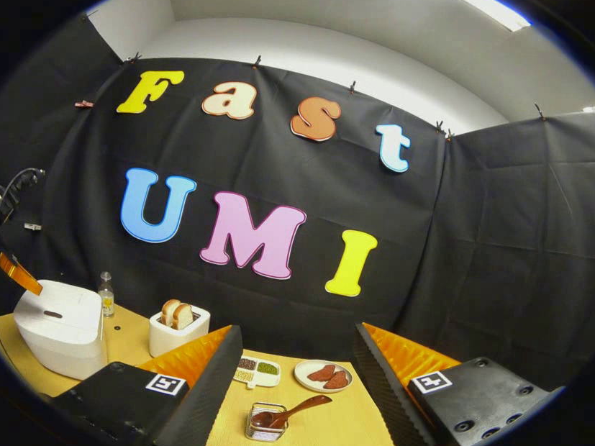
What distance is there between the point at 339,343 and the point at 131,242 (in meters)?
1.028

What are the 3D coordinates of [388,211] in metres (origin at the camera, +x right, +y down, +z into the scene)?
(0.405, -0.057, 0.981)

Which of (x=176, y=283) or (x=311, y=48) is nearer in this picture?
(x=176, y=283)

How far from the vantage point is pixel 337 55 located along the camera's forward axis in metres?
1.048

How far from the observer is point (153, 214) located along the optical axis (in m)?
0.806

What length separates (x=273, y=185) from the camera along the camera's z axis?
35.43 inches

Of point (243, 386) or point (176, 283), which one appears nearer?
point (243, 386)

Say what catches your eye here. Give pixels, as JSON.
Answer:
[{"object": "wooden spoon", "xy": [293, 411]}]

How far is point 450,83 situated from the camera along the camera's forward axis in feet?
3.936

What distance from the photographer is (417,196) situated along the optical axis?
1.019 m

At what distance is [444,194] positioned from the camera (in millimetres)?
1039

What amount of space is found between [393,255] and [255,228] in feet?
2.023

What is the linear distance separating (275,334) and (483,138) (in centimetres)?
153.0

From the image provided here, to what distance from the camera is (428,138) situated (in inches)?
42.15

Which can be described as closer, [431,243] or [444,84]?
[431,243]

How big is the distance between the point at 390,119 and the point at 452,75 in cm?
104.6

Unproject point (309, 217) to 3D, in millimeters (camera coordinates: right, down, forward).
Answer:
(49, -24, 917)

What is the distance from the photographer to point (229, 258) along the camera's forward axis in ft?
2.806
